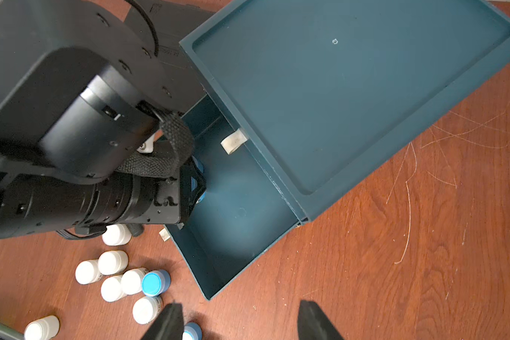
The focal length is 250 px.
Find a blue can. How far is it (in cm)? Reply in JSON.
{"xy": [155, 281], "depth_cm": 38.2}
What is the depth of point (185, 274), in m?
0.404
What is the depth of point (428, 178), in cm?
37.8
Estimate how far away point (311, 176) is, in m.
0.186
